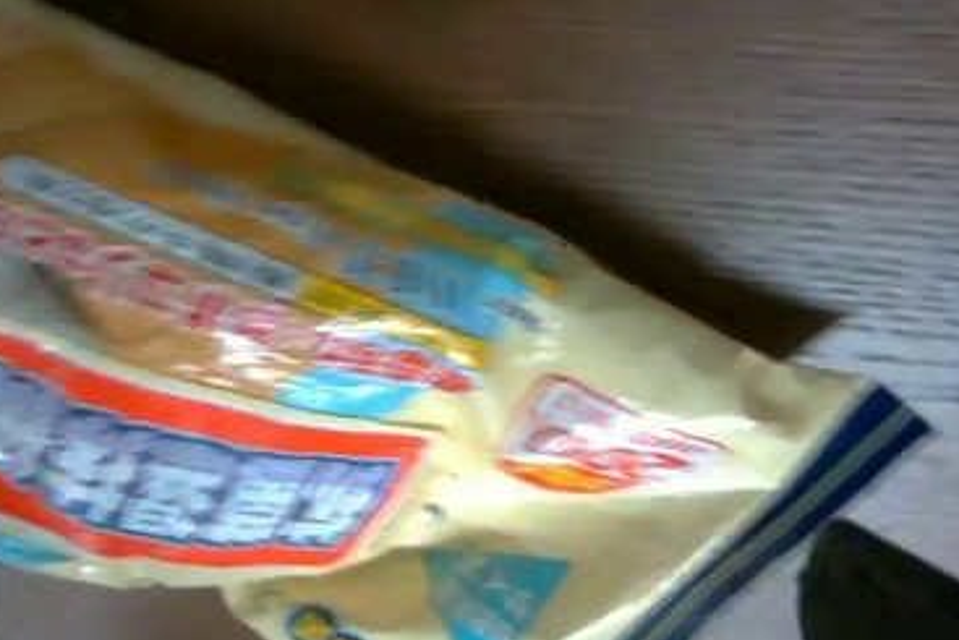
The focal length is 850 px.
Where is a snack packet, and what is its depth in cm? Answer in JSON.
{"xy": [37, 296], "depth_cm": 12.6}
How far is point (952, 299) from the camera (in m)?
0.154
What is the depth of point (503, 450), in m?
0.154
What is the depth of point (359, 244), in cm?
13.4
